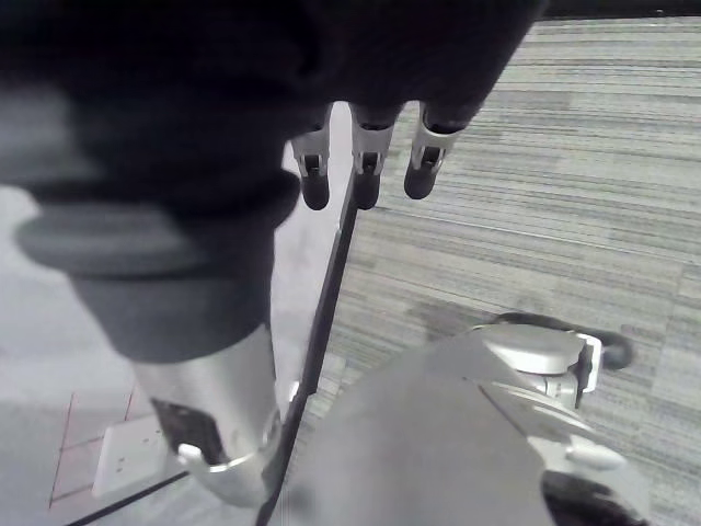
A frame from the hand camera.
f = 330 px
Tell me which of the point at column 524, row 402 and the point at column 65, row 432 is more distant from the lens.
The point at column 65, row 432

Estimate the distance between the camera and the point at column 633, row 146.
52.0 cm

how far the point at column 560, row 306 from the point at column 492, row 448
51.0 cm

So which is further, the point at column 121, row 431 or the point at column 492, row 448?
The point at column 121, row 431

